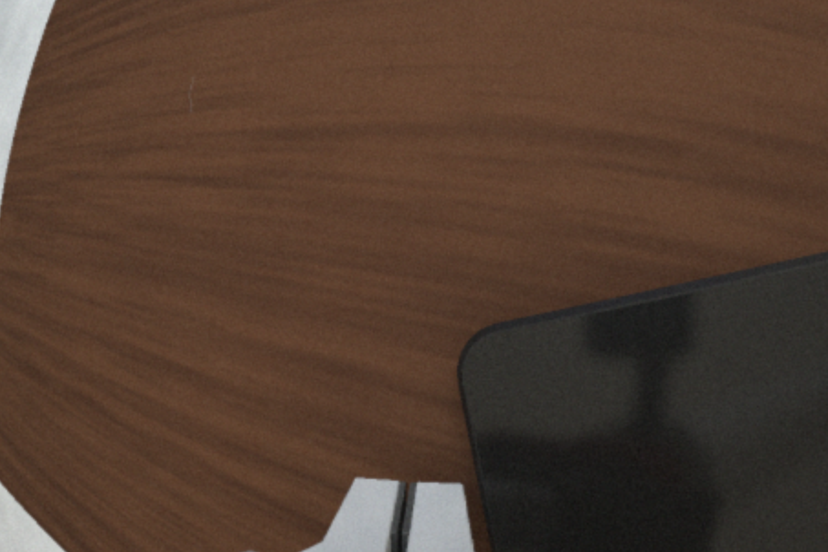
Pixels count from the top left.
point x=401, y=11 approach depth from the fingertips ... 39 millimeters
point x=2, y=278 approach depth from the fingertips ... 91 millimeters
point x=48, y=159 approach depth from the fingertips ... 89 millimeters
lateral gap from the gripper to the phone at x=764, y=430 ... 64 millimeters to the right
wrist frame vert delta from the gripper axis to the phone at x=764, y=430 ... 26 millimeters up
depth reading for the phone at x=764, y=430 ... 76 millimeters
